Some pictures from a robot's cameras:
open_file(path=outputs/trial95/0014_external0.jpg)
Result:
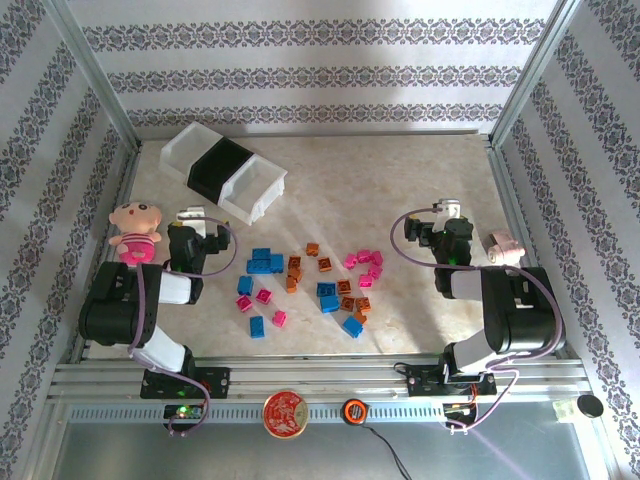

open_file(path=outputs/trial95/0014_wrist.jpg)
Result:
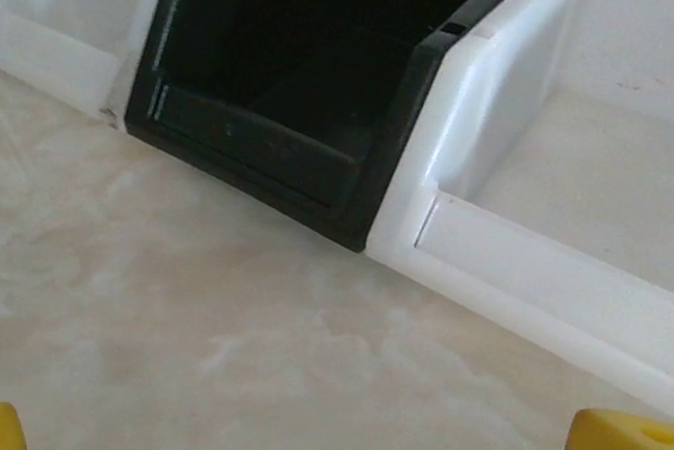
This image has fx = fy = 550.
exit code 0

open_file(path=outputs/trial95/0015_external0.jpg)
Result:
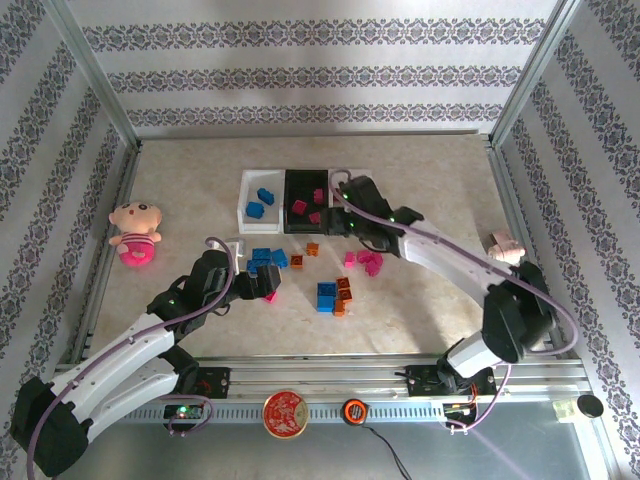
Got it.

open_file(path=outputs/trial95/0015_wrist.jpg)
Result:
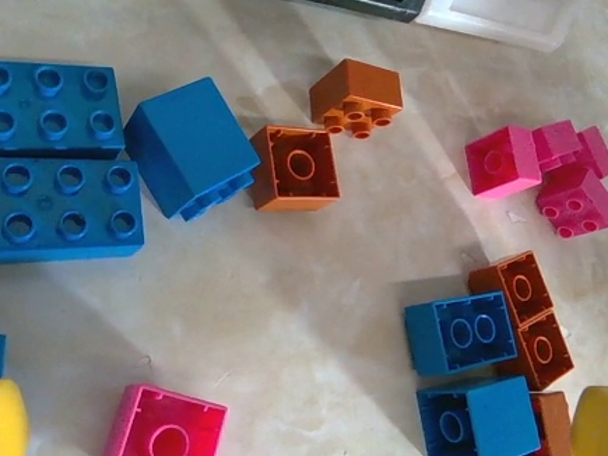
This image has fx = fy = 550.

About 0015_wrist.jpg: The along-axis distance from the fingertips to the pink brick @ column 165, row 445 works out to 5.5cm.
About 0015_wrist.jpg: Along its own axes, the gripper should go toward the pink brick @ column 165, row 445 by 4.2cm left and 7.3cm down.
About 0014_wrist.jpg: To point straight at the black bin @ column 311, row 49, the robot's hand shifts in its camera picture up.
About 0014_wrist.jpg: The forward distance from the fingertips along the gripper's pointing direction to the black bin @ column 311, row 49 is 24.7cm.
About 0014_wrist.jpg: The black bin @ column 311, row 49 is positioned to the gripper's right.
